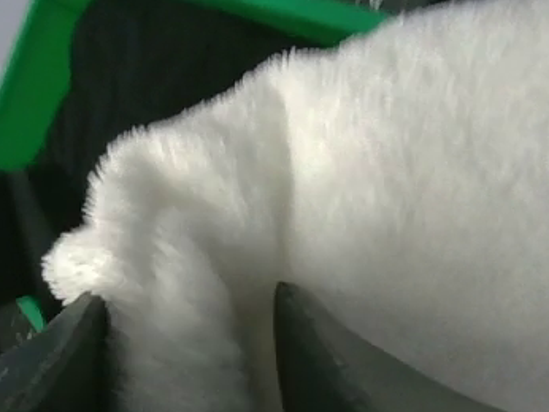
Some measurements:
Query: Depth estimate for the towel near (448, 149), please. Tell me briefly.
Result: 143 mm.
Query: Depth estimate for the surface at (262, 262), please. Tell me briefly.
Result: 141 mm.
Query: Depth estimate for the surface at (422, 92), please. Tell me briefly.
Result: 147 mm.
Query: Depth estimate for the surface at (202, 67), please. Tell me briefly.
Result: 384 mm.
Query: Depth estimate for the surface at (380, 54), please. Tell me briefly.
Result: 152 mm.
